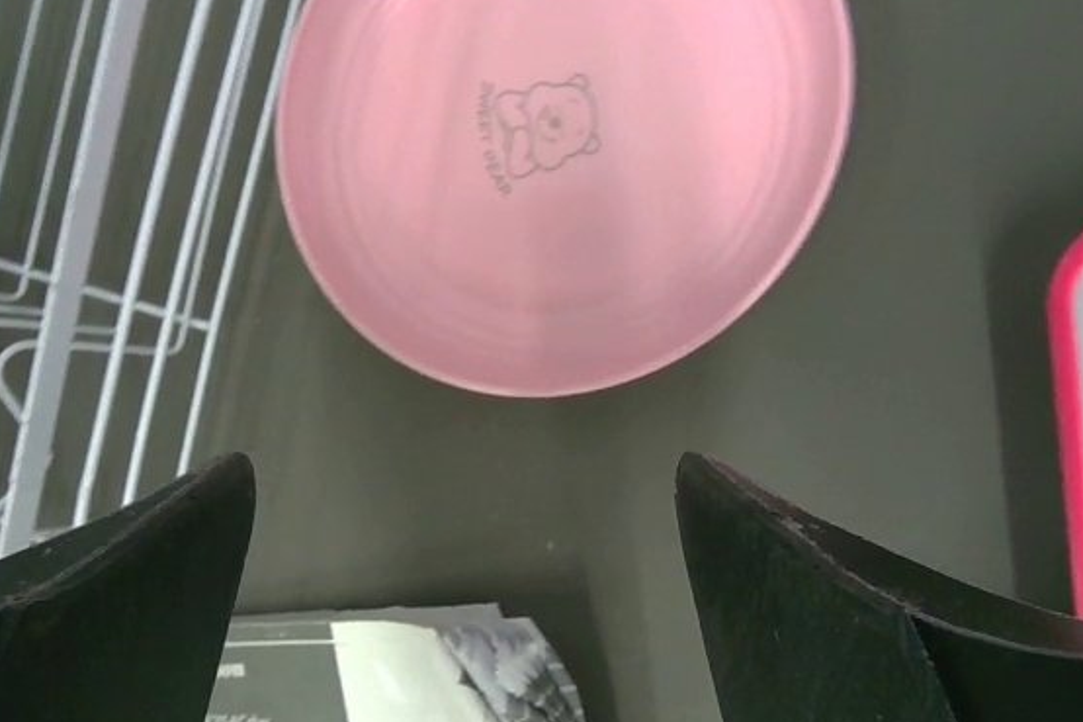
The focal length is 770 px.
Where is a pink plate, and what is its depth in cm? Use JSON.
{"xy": [567, 102], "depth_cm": 27.1}
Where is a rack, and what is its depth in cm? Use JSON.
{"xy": [38, 24], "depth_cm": 35.9}
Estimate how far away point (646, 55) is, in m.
0.26
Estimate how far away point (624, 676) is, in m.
0.27
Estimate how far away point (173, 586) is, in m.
0.11
